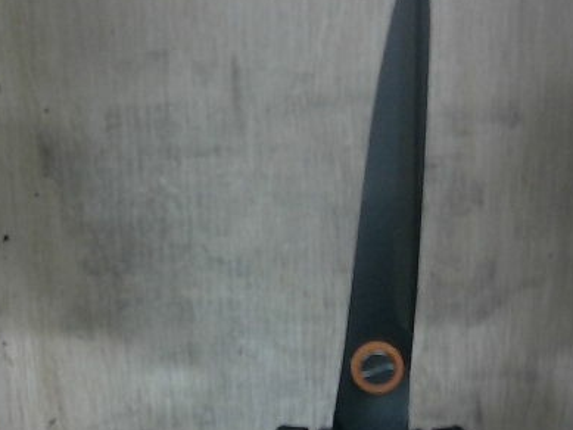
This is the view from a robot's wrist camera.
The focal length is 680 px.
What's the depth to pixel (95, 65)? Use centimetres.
17.2 centimetres
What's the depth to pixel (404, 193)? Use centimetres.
13.8 centimetres
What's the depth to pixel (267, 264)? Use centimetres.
17.7 centimetres
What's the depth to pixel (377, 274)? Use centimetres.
13.9 centimetres
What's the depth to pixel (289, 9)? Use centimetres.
17.1 centimetres
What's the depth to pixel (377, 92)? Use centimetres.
14.0 centimetres
